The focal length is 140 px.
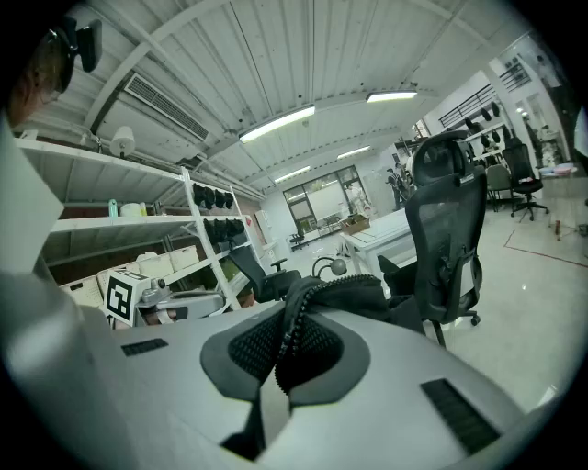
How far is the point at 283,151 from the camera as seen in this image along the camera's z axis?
339.7 cm

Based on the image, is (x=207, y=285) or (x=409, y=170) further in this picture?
(x=409, y=170)

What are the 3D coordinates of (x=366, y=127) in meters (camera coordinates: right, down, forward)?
(2.158, -3.130, 3.222)

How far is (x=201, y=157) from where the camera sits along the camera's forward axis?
1.85 meters

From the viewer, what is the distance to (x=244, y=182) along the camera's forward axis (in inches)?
163.32

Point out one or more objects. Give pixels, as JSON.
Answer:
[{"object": "garment", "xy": [342, 292]}]

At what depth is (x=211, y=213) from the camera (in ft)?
6.05

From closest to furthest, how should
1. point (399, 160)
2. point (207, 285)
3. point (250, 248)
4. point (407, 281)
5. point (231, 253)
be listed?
point (407, 281)
point (231, 253)
point (207, 285)
point (250, 248)
point (399, 160)

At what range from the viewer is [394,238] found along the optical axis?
696 millimetres

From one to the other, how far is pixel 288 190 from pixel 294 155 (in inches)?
60.37

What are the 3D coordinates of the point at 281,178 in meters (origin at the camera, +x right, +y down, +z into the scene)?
(-0.396, -1.882, 4.589)

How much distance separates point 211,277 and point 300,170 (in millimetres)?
4102

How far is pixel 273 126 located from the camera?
5.750 ft

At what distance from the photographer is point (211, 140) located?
6.442 feet

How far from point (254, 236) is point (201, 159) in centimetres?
162.0

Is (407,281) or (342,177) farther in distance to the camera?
(342,177)

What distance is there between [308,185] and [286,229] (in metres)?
1.84

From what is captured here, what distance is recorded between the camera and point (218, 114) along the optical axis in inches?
57.88
